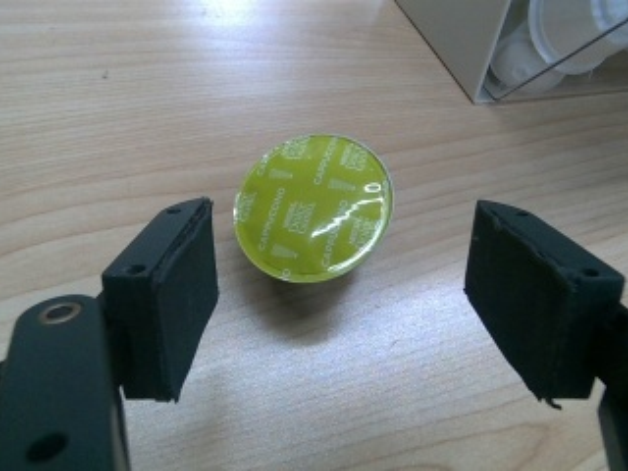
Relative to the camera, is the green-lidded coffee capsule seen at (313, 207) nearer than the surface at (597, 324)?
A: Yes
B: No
B: No
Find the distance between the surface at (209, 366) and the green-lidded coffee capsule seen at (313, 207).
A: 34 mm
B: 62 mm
B: 62 mm
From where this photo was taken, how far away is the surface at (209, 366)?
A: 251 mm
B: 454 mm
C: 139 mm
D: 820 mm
C: 139 mm
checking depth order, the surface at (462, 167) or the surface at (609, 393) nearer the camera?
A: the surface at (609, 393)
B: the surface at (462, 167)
A: the surface at (609, 393)
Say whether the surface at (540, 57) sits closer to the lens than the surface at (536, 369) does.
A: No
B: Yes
A: No
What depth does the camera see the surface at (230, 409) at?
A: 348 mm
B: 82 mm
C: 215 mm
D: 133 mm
D: 133 mm
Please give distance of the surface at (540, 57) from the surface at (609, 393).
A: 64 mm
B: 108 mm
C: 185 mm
C: 185 mm
